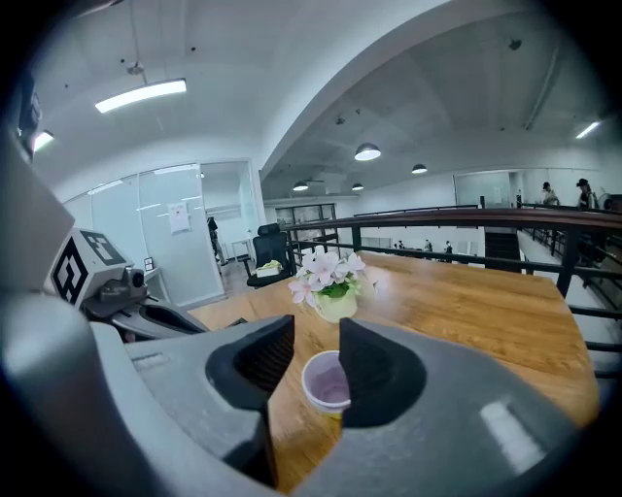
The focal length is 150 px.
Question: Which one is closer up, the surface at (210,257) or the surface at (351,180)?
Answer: the surface at (210,257)

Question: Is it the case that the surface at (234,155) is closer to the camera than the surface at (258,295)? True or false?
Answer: false

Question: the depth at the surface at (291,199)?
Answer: roughly 540 cm

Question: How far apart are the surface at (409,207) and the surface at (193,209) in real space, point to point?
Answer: roughly 646 cm

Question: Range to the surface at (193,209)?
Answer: roughly 209 cm

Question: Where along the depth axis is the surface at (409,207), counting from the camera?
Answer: roughly 498 cm

